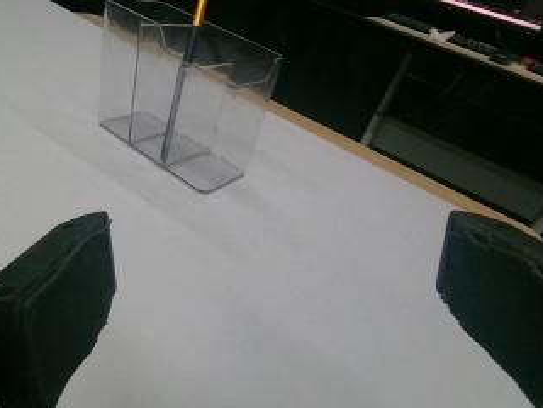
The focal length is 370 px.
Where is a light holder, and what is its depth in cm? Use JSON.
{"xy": [185, 94], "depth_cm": 25.3}
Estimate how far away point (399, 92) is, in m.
1.638
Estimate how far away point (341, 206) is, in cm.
32.1
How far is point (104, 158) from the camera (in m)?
0.283
